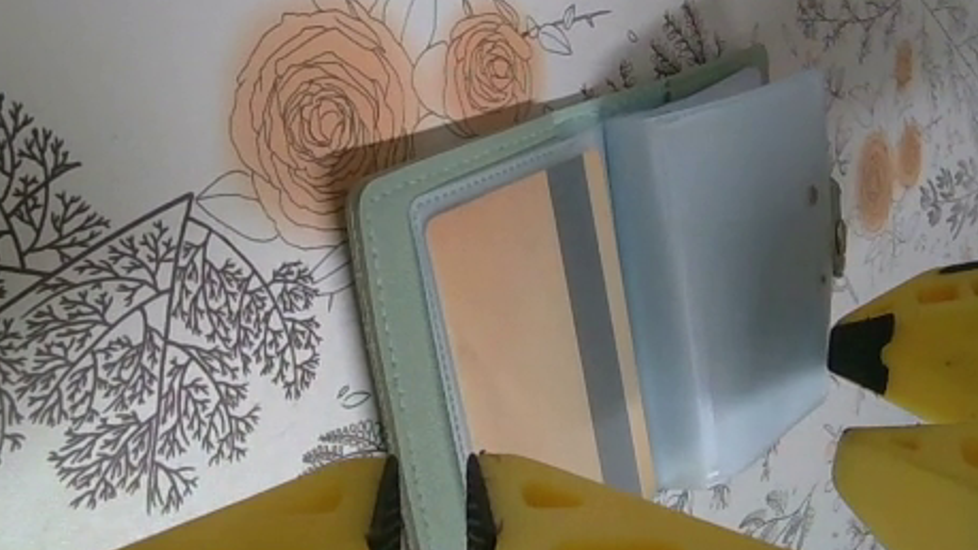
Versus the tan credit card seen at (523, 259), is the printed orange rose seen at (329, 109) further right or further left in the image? Left
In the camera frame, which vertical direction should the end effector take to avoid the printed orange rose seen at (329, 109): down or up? Down
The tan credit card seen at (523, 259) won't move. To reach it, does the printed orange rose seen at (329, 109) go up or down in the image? Down
